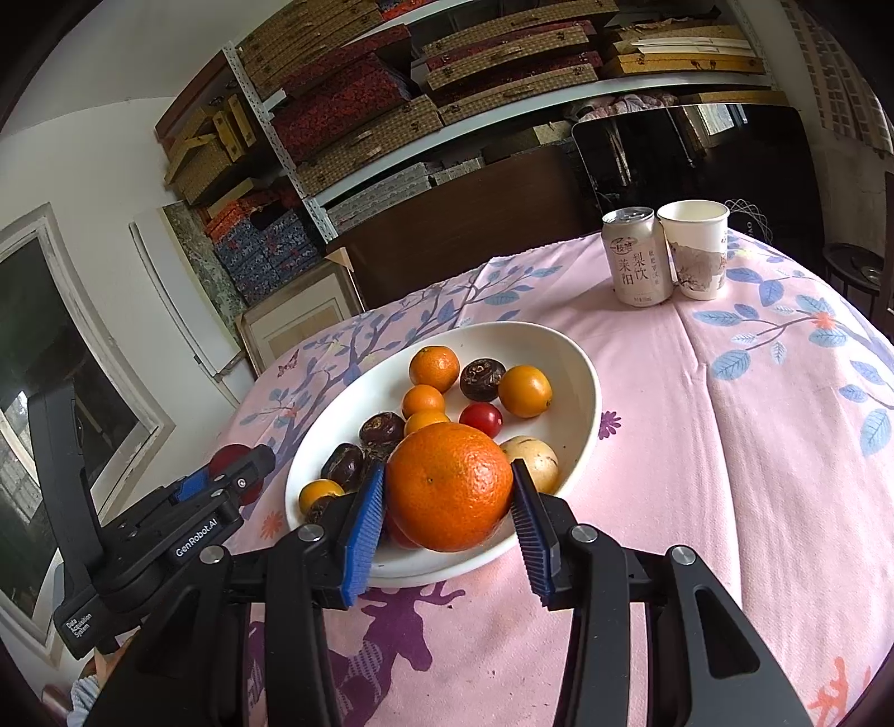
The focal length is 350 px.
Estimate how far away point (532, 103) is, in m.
0.79
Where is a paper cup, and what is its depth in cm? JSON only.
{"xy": [693, 225], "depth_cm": 21.5}
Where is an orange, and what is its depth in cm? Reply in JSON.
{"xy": [448, 478], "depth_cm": 9.9}
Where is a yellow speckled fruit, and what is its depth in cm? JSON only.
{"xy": [318, 488], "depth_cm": 21.9}
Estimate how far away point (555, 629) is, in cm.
13.2
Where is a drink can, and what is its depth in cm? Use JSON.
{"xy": [635, 243], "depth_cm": 26.0}
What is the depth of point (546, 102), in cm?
77.5
